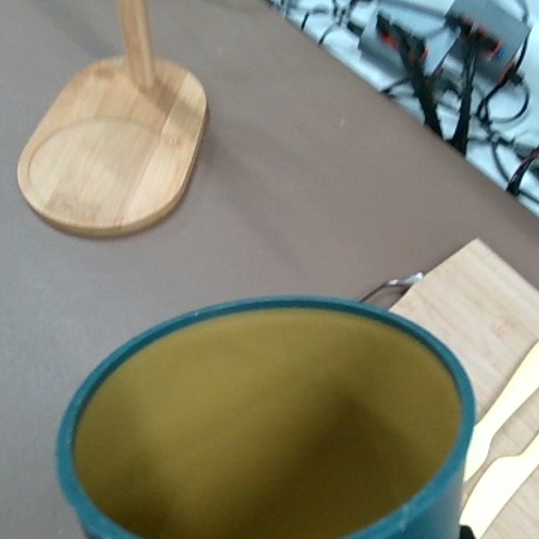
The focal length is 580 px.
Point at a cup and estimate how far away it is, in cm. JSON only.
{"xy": [261, 454], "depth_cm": 16.0}
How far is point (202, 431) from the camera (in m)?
0.150
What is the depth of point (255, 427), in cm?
15.5
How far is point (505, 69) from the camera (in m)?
0.628
